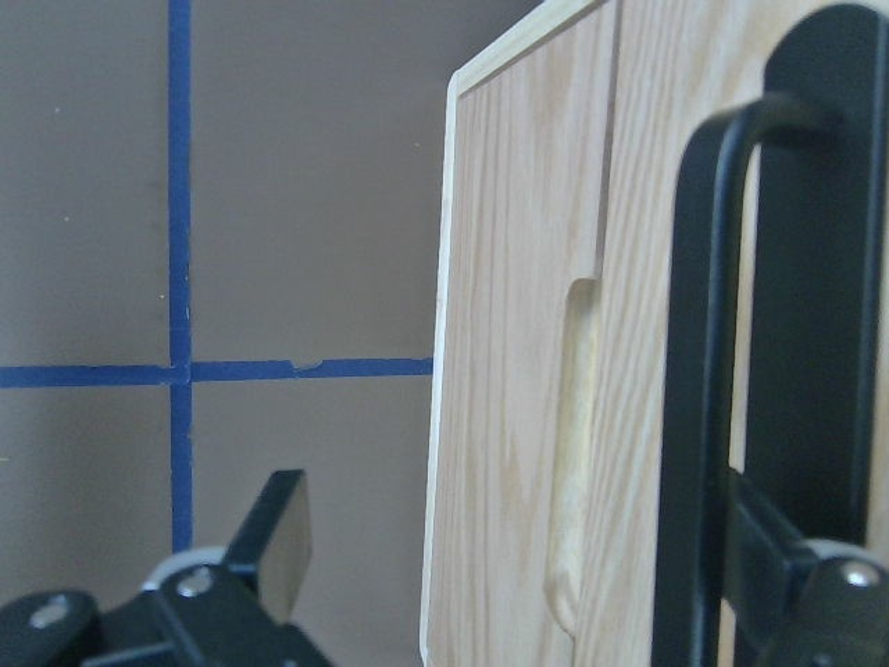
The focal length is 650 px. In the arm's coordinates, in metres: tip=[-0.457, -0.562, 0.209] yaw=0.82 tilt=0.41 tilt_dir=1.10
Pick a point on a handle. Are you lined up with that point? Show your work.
Handle: at (695, 418)
Going straight down, the gripper lands at: (340, 371)
Gap right in the picture ≈ 0.023 m
Gap up in the picture ≈ 0.024 m (measured in the arm's xy plane; from this camera angle, the point appears below the landing spot)
Picture right, in the arm's axes = (cos(yaw), sin(yaw)) = (cos(0.82), sin(0.82)) = (0.682, 0.731)
Picture up, in the arm's axes = (-sin(yaw), cos(yaw)) = (-0.731, 0.682)
Move = gap right * picture right + gap up * picture up = 0.023 * (0.682, 0.731) + 0.024 * (-0.731, 0.682) = (-0.002, 0.033) m
Goal = tip + move = (-0.457, -0.562) + (-0.002, 0.033) = (-0.459, -0.529) m
Distance to move = sqrt((-0.002)^2 + 0.033^2) = 0.033 m
Lined up (within 0.02 m)? 0.033 >= 0.02, so no
